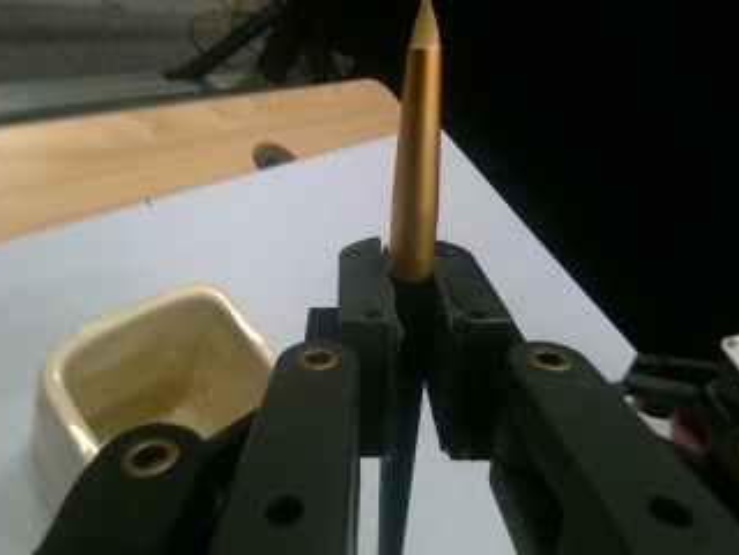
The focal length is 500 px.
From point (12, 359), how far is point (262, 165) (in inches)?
10.62

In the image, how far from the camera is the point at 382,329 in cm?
7.9

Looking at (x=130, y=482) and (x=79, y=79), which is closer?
(x=130, y=482)

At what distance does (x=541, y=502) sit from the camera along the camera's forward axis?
69 mm

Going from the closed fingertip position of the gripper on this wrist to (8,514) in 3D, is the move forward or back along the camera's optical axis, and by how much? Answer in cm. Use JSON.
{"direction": "forward", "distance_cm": 11.0}

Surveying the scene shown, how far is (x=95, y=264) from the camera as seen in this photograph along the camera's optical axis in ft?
1.006

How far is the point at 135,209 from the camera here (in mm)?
342

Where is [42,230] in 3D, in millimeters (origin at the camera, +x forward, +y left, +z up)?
(320, 215, 31)

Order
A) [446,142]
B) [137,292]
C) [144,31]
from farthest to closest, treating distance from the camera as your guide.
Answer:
[144,31] → [446,142] → [137,292]

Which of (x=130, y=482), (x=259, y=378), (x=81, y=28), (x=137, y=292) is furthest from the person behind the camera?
(x=81, y=28)

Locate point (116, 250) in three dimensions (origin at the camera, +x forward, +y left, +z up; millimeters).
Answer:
(319, 165, 17)

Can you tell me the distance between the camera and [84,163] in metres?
0.364

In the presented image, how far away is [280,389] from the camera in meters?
0.067

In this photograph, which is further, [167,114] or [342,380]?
[167,114]

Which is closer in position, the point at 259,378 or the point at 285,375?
the point at 285,375

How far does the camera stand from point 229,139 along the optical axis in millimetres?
458

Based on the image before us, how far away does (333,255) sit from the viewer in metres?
0.421

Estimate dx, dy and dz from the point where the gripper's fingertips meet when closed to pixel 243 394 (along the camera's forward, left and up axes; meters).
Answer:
(0.120, 0.065, -0.052)

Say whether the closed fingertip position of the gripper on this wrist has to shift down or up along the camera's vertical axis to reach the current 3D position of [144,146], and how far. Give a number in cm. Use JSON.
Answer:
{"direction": "up", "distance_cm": 10.9}

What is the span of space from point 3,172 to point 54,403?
0.815 ft

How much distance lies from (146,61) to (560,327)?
141.2cm

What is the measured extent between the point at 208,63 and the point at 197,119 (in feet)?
3.938

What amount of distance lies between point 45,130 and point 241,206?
0.500ft

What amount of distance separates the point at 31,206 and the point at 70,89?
113.1 cm

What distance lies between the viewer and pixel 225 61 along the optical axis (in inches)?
60.29

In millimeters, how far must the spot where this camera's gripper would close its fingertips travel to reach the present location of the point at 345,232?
335

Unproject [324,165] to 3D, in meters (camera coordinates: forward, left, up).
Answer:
(0.477, 0.043, 0.107)
